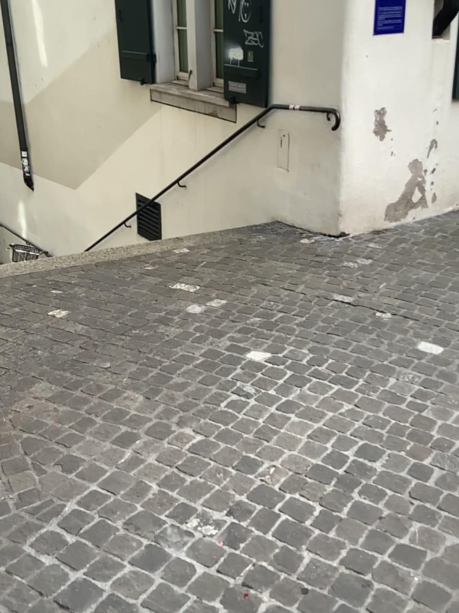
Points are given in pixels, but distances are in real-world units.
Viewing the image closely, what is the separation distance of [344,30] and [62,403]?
10.1ft

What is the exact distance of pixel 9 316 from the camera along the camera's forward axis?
3.96 metres

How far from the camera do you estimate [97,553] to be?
2215mm

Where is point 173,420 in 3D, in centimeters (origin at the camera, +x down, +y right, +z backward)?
(45, -22, -294)

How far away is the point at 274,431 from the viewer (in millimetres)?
2858

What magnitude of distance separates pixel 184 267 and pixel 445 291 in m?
1.56

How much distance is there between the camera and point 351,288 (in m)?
4.17

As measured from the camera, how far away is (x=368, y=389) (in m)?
3.16

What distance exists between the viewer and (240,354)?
11.4 feet

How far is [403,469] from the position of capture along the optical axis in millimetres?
2633

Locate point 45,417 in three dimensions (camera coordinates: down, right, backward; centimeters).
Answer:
(44, -74, -298)

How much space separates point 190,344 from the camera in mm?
3587

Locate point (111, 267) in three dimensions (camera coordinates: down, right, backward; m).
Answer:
(-0.25, -0.75, -4.65)

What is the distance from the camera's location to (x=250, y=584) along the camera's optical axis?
2.10 meters

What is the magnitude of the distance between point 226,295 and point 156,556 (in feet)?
6.90
